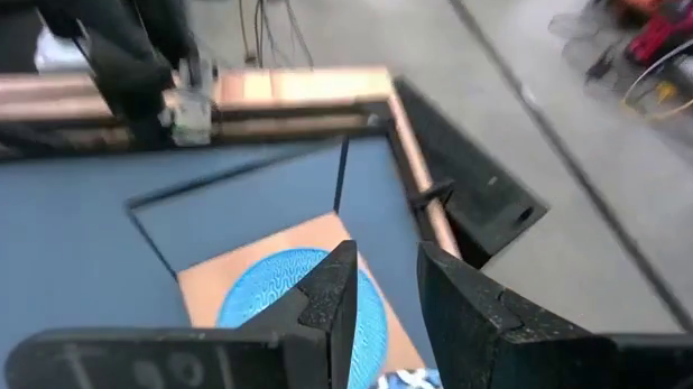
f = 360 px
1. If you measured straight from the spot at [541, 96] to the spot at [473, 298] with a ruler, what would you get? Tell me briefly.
roughly 2.29m
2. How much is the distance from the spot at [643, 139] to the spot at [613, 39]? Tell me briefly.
Somewhere around 0.95m.
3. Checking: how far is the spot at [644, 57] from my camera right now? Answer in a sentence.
I'd estimate 2.27m.
